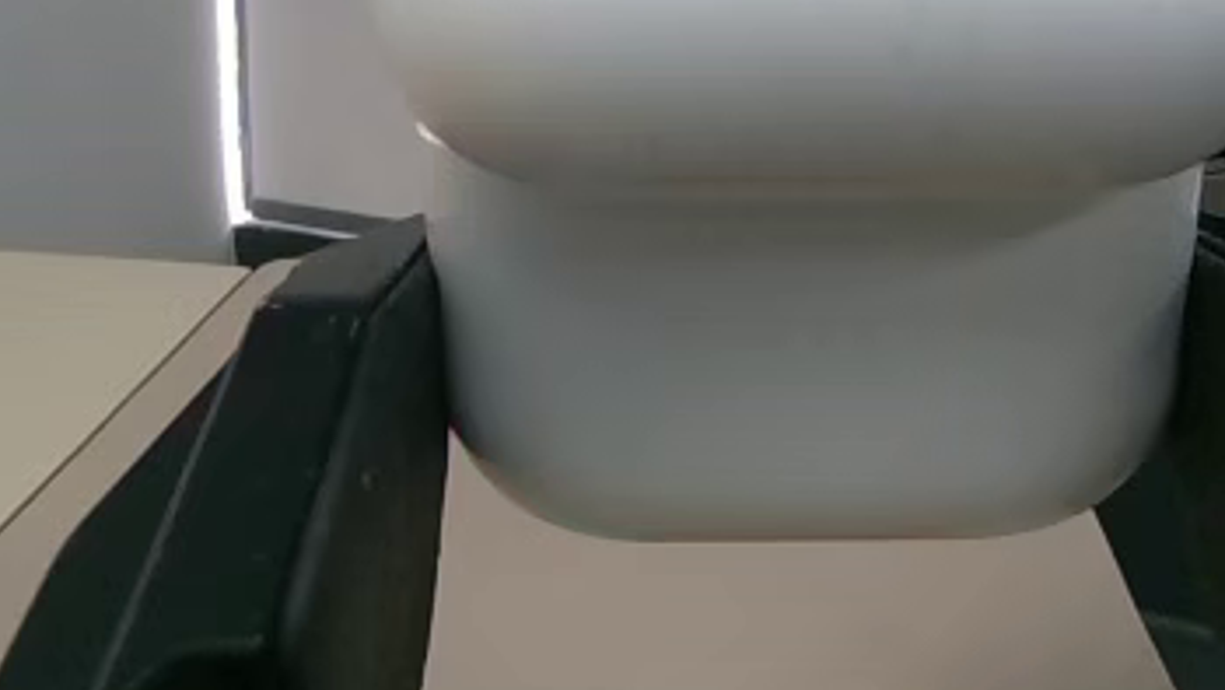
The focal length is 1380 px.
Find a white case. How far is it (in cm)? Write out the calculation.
Location: (841, 187)
Edges: (434, 178), (1201, 167)
Apparent span = sqrt((1201 - 434)^2 + (178 - 167)^2) = 767 px
Actual span: about 4.6 cm
Distance = focal length * actual span / apparent span = 1380 * 4.6 / 767 = 8.3 cm
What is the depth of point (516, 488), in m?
0.095
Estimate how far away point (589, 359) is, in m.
0.089
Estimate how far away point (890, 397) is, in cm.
8.9
